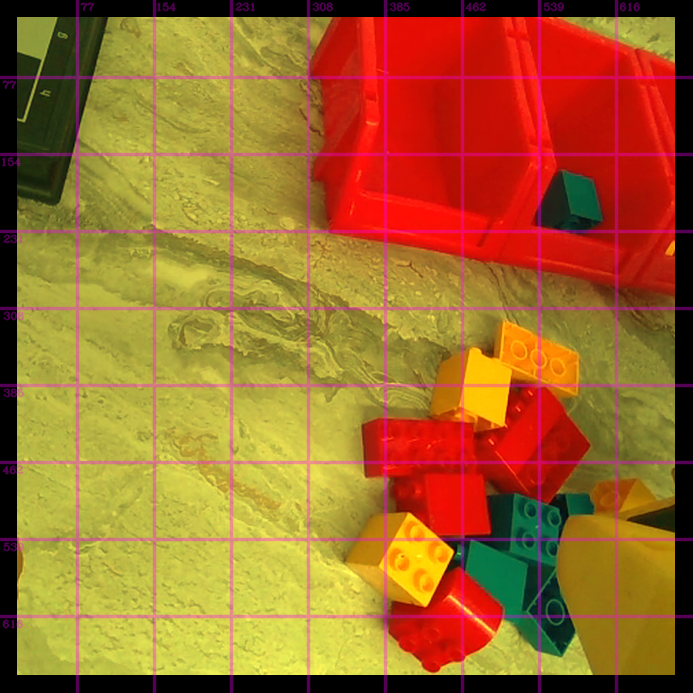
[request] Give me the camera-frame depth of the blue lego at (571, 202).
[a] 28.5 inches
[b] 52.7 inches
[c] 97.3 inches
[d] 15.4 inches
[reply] [d] 15.4 inches
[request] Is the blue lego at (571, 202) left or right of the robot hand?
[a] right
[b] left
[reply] [a] right
